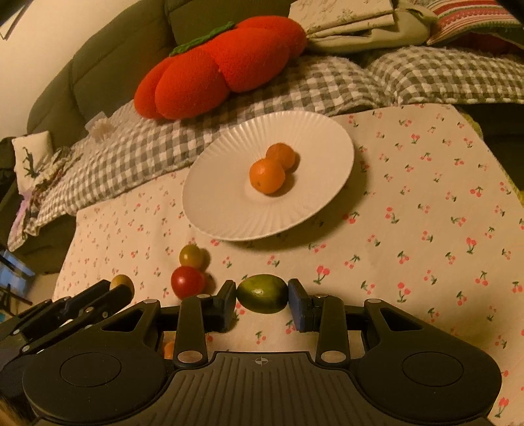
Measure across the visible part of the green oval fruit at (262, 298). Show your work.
Actual span ≈ 2.3 cm
Edge pixels: (262, 274), (262, 313)
Span in the image = 313 − 274 = 39 px
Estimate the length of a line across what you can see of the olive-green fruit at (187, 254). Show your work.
Actual span ≈ 2.8 cm
Edge pixels: (179, 253), (203, 258)
Span in the image = √((203 − 179)² + (258 − 253)²) = 25 px
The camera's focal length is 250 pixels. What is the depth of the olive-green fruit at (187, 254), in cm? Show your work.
Distance = focal length × actual span ÷ span in the image = 250 × 2.8 ÷ 25 = 28.0 cm
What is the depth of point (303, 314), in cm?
9.6
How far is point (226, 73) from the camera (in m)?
0.31
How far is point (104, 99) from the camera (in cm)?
77.8
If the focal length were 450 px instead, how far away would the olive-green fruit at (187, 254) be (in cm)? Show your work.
Distance = focal length × actual span ÷ span in the image = 450 × 2.8 ÷ 25 = 50.4 cm
